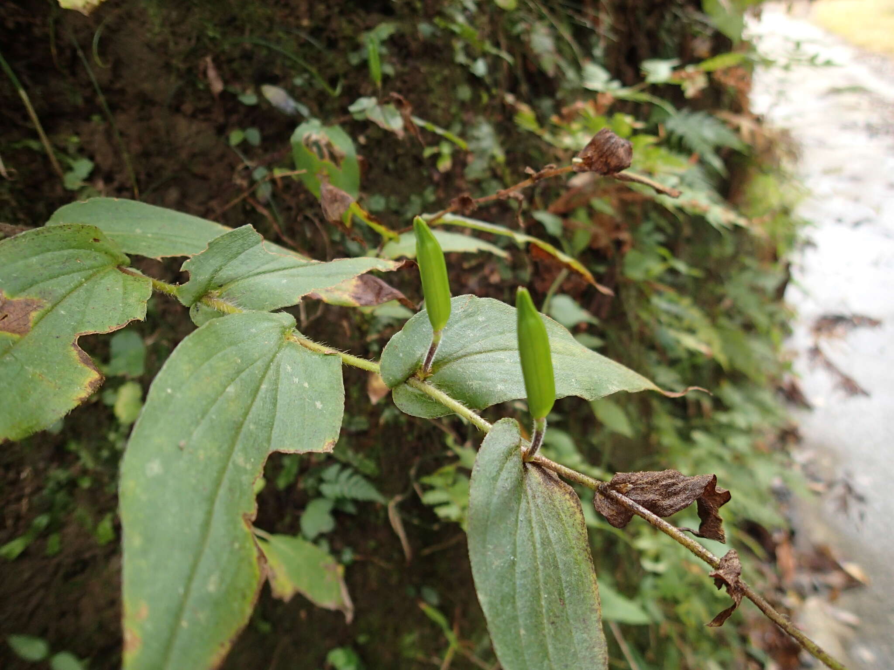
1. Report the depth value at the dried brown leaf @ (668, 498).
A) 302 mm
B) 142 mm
B
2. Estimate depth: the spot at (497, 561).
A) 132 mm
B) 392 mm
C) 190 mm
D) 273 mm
A
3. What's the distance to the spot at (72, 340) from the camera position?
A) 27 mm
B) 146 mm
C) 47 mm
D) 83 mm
B
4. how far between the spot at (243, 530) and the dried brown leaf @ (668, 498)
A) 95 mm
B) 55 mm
A
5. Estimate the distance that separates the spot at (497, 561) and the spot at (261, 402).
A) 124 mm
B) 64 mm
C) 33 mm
B
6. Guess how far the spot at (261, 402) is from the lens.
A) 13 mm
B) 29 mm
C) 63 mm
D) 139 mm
D
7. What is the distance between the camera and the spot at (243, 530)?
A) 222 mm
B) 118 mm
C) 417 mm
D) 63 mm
B
